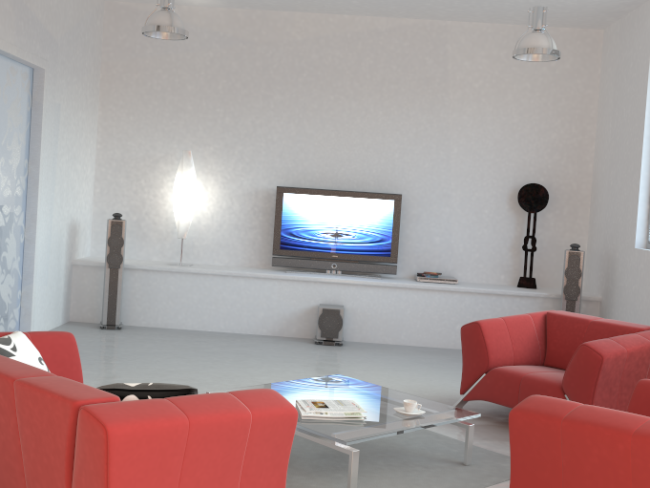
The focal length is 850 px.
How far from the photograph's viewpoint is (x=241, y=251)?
9438mm

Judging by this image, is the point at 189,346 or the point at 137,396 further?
the point at 189,346

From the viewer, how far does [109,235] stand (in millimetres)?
8506

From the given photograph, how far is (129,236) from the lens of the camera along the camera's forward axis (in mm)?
9451

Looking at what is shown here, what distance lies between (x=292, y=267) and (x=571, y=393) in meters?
4.57

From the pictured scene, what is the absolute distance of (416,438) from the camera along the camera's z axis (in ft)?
17.4

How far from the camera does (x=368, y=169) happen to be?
937 cm

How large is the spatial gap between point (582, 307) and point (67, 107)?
5.60 meters

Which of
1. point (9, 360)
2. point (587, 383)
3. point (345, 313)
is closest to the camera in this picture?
point (9, 360)

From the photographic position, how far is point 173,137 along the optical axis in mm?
9385

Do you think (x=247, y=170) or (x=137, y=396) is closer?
(x=137, y=396)

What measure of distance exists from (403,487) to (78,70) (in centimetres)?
595

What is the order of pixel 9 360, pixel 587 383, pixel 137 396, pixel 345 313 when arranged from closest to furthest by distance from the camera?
1. pixel 137 396
2. pixel 9 360
3. pixel 587 383
4. pixel 345 313

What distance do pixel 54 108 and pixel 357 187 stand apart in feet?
10.9

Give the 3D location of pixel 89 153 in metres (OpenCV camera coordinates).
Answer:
(-2.57, -0.99, 9.16)

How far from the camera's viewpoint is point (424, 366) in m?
7.78

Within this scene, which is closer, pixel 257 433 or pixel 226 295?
pixel 257 433

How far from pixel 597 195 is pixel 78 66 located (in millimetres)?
5610

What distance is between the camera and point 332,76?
30.6 feet

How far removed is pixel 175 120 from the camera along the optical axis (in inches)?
369

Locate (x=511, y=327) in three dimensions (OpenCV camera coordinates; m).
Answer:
(1.33, 0.59, 6.10)

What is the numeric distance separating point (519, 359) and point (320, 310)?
2850 millimetres

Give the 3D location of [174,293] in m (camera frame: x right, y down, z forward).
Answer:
(-1.58, 0.52, 8.87)
